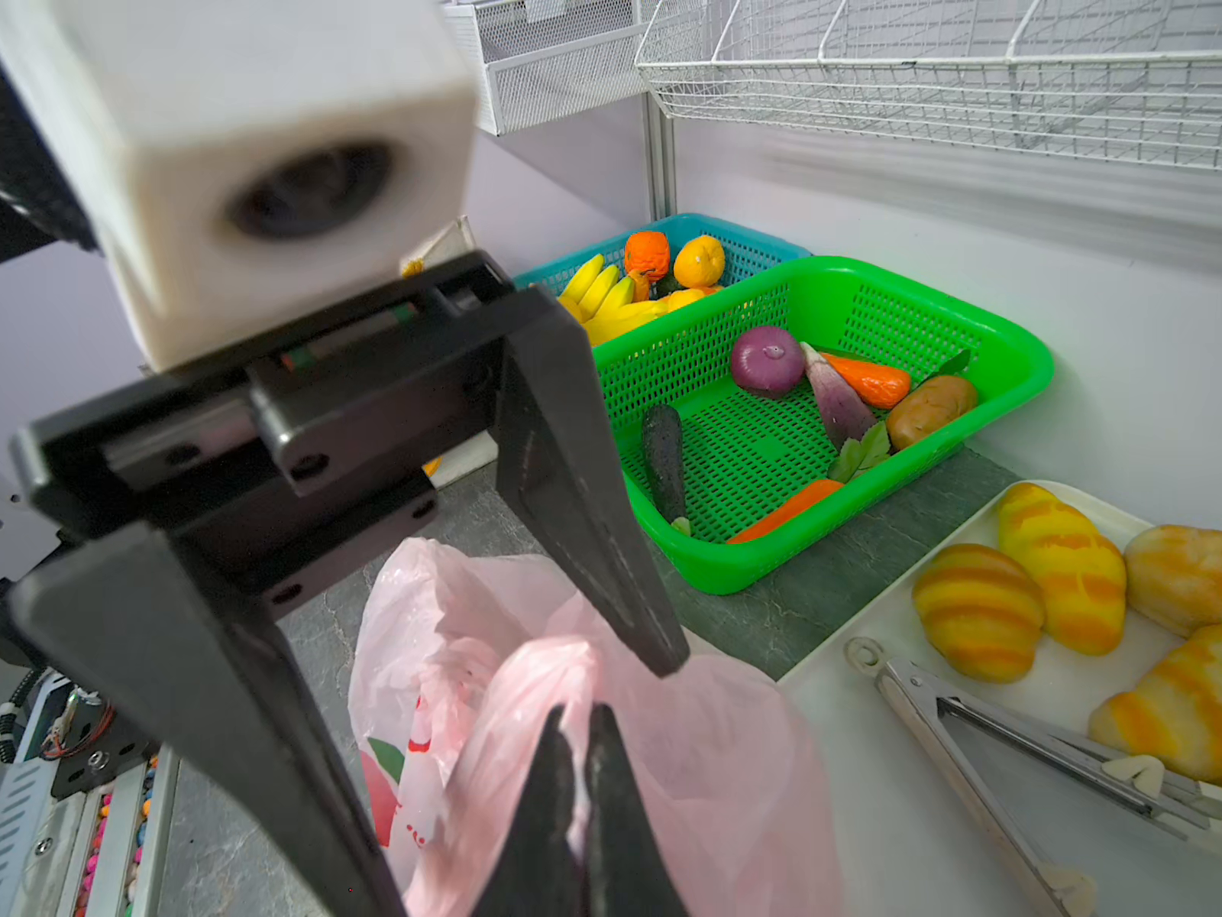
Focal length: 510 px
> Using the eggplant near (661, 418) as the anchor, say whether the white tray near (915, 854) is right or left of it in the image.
right
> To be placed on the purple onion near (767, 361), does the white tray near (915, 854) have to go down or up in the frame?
up
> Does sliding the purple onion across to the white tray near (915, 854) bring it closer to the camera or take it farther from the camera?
closer
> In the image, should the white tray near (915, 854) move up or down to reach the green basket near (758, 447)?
up
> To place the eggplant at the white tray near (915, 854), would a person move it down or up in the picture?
down
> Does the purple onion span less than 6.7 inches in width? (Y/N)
Y
